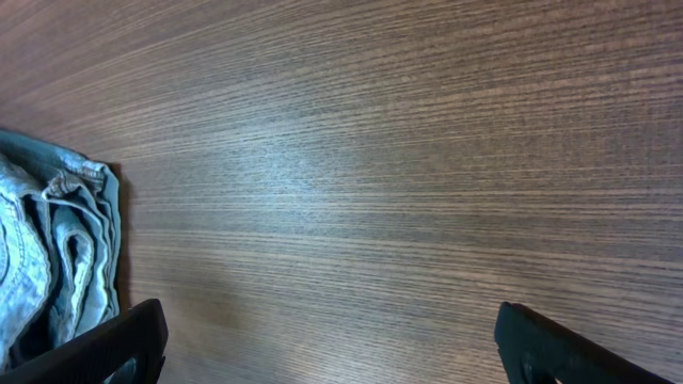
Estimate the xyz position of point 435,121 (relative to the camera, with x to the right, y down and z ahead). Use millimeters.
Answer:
(46, -33, 162)

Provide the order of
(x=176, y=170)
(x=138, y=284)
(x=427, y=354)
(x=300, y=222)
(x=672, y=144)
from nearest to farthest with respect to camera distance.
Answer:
1. (x=672, y=144)
2. (x=427, y=354)
3. (x=300, y=222)
4. (x=176, y=170)
5. (x=138, y=284)

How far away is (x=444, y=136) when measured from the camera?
0.161 meters

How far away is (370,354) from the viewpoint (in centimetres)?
18.7

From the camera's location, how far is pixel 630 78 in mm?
129

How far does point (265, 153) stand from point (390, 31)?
0.097m

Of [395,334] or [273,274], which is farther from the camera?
[273,274]

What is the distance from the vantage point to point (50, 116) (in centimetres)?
31.8

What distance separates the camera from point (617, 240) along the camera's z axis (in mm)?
134

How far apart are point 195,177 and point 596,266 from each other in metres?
0.228

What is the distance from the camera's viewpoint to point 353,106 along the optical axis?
18.0cm

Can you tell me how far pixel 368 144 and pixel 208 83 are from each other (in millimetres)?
120

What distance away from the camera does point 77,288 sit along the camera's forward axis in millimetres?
277

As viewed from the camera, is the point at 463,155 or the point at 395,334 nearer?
the point at 463,155

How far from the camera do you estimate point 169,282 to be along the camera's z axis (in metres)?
0.260

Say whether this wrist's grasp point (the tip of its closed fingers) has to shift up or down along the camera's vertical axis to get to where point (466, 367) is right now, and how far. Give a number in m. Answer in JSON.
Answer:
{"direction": "down", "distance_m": 0.050}

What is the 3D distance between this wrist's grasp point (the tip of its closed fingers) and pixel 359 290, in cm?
9.5

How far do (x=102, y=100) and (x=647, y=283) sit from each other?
36.0cm

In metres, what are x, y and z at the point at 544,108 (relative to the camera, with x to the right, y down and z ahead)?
(0.085, -0.034, 0.142)

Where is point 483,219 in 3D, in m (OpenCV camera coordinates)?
(0.066, 0.013, 0.156)

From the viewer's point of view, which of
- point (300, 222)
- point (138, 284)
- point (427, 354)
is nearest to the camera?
point (427, 354)

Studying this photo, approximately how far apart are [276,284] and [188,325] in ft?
0.307

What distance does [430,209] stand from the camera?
0.166 meters

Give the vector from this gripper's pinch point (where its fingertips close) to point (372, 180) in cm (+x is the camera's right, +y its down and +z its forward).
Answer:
(1.8, -4.0, 8.4)

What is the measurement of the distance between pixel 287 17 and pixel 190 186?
0.129 m

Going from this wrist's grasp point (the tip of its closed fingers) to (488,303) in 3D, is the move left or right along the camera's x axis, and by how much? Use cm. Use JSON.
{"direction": "right", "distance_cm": 6.9}
